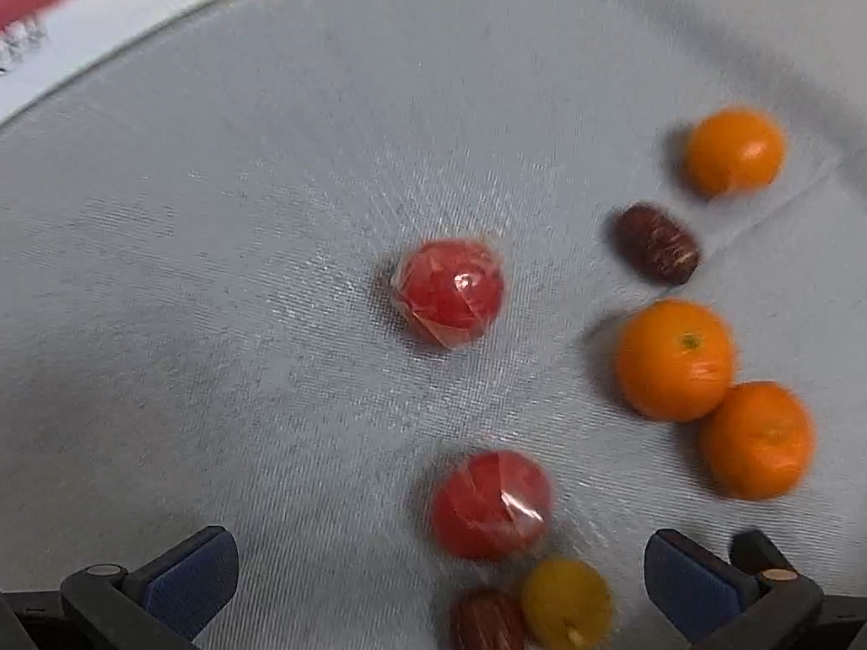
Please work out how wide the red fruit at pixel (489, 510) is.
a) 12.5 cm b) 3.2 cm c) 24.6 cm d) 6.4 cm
b) 3.2 cm
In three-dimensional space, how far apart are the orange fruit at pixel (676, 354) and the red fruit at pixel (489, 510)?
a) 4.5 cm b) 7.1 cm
b) 7.1 cm
